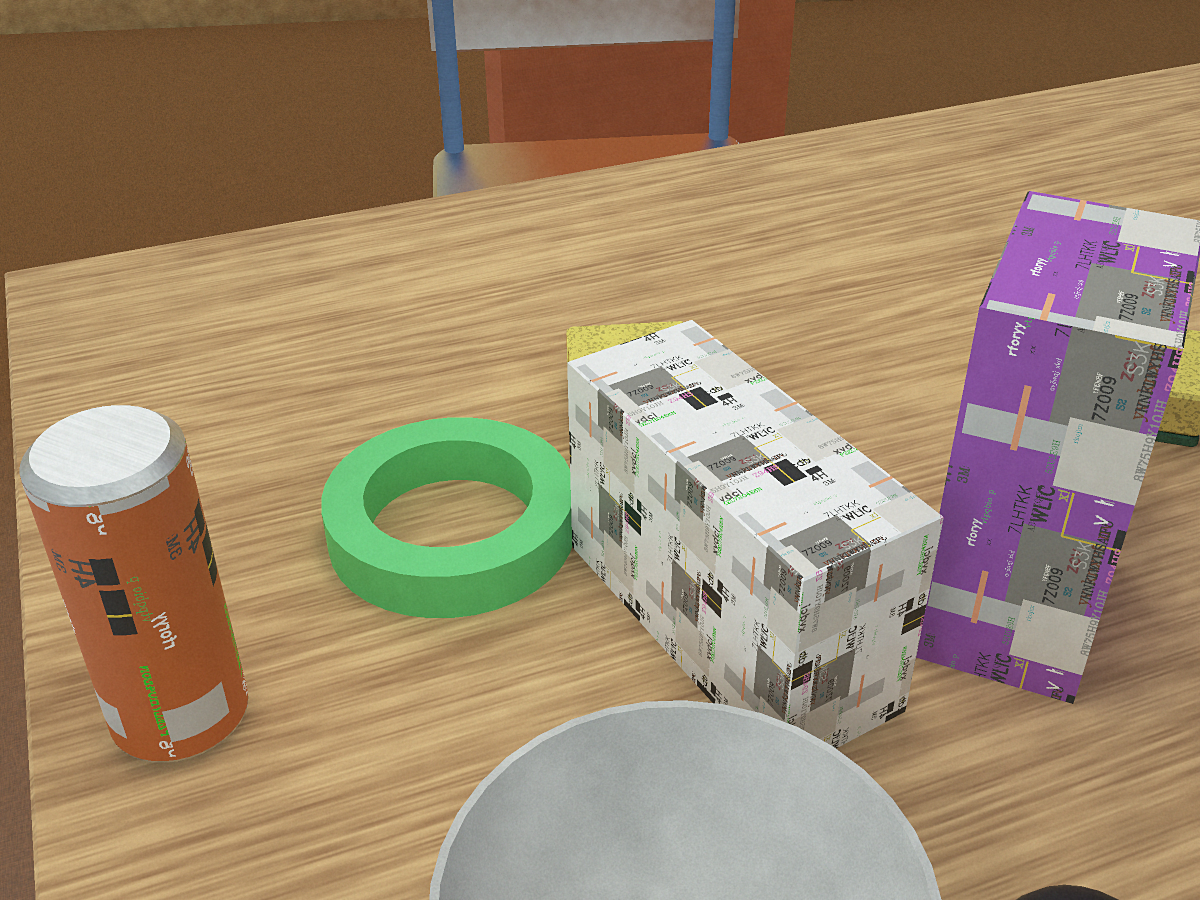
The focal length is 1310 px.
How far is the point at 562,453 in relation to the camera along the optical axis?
25.62 inches

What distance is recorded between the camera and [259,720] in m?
0.515

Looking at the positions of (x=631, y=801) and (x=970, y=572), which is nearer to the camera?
(x=631, y=801)

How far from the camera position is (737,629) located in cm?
48.1

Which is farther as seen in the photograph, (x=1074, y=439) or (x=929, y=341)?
(x=929, y=341)

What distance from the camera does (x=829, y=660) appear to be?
0.464 meters

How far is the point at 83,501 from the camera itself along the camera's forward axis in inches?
16.44

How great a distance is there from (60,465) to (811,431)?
0.264m

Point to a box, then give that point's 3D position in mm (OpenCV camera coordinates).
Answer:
(748, 534), at (51, 29, 451)

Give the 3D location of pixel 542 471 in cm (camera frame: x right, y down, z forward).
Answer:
(-2.6, 1.0, 60.1)

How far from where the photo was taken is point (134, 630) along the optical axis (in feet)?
1.483

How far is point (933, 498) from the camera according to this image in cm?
62.1

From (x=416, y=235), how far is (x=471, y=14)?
3.366 feet

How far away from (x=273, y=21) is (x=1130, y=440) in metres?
3.547

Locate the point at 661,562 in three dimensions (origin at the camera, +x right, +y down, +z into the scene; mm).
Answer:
(24, 44, 518)

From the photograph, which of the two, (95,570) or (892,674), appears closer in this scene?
(95,570)

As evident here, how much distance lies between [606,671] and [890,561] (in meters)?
0.138

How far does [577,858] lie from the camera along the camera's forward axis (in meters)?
0.451
